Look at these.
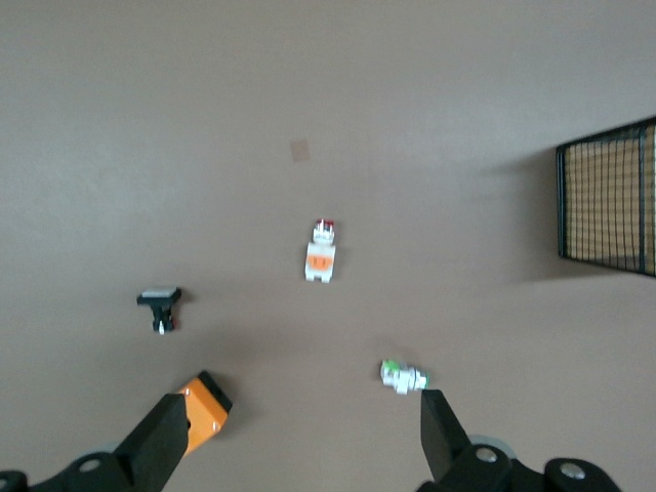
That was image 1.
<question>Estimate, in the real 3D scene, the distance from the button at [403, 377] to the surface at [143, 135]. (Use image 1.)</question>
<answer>Roughly 49.1 cm.</answer>
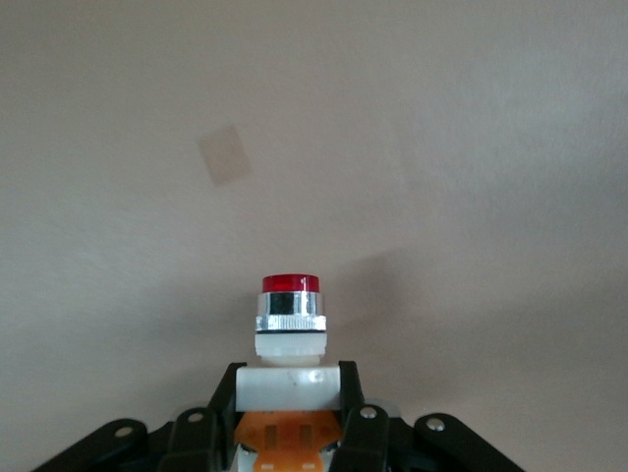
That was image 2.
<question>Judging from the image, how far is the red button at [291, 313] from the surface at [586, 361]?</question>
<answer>Roughly 15.8 cm.</answer>
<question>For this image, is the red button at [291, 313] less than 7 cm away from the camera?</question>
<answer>No.</answer>
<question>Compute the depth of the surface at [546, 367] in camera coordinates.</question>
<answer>Roughly 19.3 cm.</answer>
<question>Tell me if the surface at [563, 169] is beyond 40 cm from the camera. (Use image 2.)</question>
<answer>No.</answer>
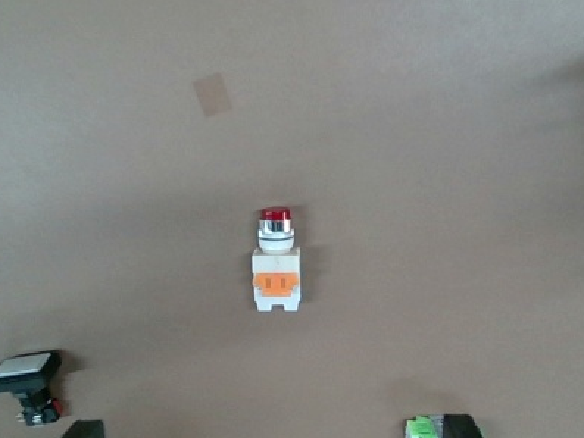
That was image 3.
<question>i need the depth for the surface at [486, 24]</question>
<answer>Roughly 42.8 cm.</answer>
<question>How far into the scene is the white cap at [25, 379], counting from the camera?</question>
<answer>Roughly 47.4 cm.</answer>
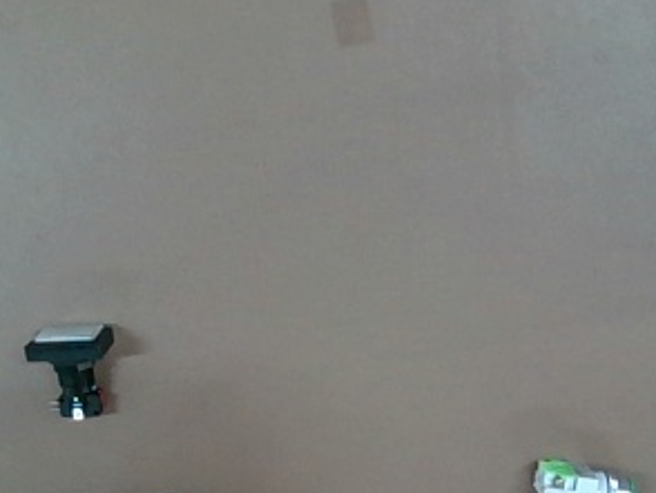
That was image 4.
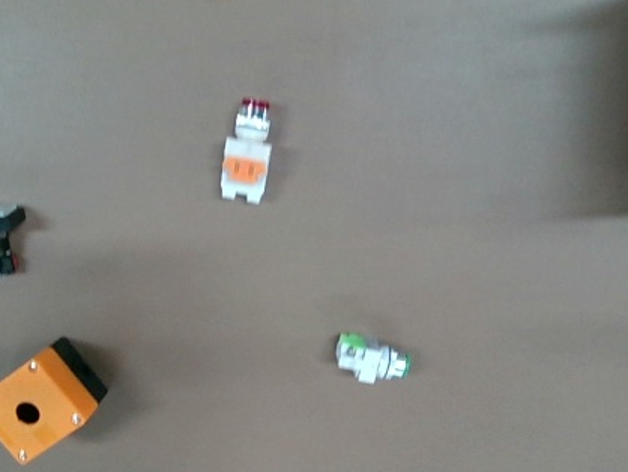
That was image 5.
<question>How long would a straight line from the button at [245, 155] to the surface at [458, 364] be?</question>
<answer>Roughly 27.5 cm.</answer>
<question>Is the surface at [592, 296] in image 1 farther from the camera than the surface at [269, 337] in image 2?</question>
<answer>Yes.</answer>
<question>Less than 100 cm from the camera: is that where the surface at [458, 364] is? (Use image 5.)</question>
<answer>Yes.</answer>
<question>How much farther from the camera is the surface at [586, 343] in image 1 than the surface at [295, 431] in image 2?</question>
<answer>44.0 cm.</answer>
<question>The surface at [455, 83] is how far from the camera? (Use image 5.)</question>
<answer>Roughly 50.4 cm.</answer>
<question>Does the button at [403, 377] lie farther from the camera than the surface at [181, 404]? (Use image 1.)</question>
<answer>Yes.</answer>
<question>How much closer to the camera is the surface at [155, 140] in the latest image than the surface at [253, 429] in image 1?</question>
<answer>8.6 cm.</answer>
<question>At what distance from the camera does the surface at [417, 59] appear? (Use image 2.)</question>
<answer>Roughly 19.8 cm.</answer>
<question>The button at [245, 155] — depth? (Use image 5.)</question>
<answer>Roughly 48.3 cm.</answer>
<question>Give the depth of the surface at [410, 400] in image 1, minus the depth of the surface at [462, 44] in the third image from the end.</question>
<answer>15.1 cm.</answer>
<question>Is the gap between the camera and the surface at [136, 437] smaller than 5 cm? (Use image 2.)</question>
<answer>No.</answer>
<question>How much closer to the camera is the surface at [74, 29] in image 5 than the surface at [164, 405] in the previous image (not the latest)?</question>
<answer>11.2 cm.</answer>
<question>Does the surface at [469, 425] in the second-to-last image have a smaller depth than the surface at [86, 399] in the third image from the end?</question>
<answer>No.</answer>
